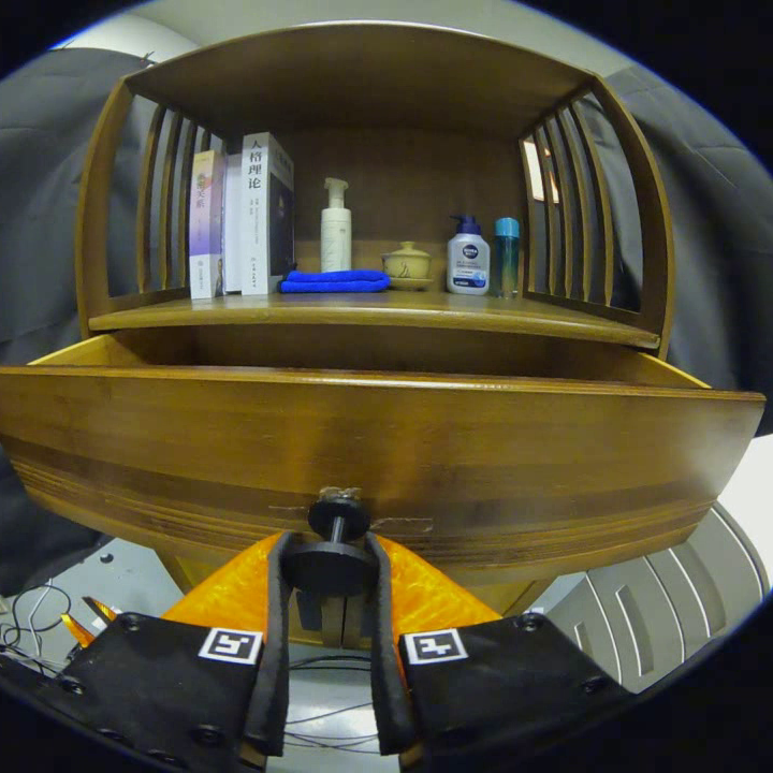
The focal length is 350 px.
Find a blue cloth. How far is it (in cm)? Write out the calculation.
Location: (333, 281)
Endpoints: (281, 282), (390, 280)
Size in the image = √((390 − 281)² + (282 − 280)²) = 109 px
Physical size ≈ 13.4 cm
Distance from the camera = focal length × physical size ÷ size in the image = 350 × 13.4 ÷ 109 = 43.0 cm
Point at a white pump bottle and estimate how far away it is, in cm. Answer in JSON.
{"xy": [335, 225], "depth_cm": 43.2}
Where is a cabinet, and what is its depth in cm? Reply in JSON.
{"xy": [373, 311], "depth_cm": 24.5}
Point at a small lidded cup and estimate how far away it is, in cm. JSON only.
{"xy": [407, 264], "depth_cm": 45.3}
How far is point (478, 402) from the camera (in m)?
0.128
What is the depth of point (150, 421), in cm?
14.8
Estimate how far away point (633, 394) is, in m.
0.119
